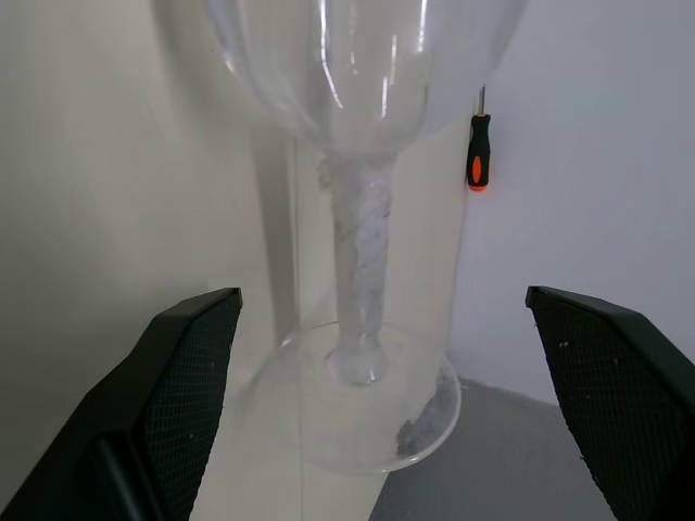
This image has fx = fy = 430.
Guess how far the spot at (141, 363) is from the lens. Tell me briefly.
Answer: I'd estimate 6.5 cm.
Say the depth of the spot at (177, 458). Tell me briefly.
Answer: I'd say 6.7 cm.
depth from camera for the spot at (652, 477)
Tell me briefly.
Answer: About 6.4 cm from the camera.
